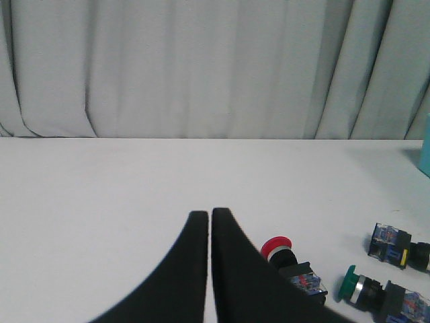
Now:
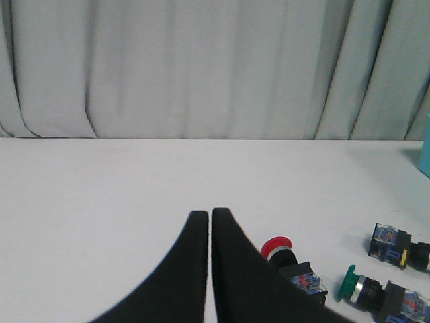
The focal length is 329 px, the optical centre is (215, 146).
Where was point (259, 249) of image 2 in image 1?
[259, 250]
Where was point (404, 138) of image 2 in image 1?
[405, 137]
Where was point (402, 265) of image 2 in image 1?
[402, 265]
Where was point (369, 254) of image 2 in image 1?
[369, 254]
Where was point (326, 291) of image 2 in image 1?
[326, 291]
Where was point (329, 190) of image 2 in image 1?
[329, 189]
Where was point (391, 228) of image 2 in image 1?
[391, 228]
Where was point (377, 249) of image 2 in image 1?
[378, 249]
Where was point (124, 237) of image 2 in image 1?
[124, 237]
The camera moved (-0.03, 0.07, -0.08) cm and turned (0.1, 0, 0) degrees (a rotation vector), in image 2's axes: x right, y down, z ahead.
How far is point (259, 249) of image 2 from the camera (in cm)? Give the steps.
Same point in image 1: (259, 250)
Lens distortion: small
Without the rotation = (259, 250) rotated by (-0.1, 0, 0) degrees = (259, 251)
Shift in y = 251 - 249 = 2 px, too small to triangulate
Depth ≈ 40.6 cm
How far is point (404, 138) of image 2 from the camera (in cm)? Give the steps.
Same point in image 1: (405, 137)
Lens distortion: small
Without the rotation = (405, 137) rotated by (-0.1, 0, 0) degrees = (405, 138)
Shift in x = 405 - 404 = 1 px, too small to triangulate
Depth ≈ 72.8 cm
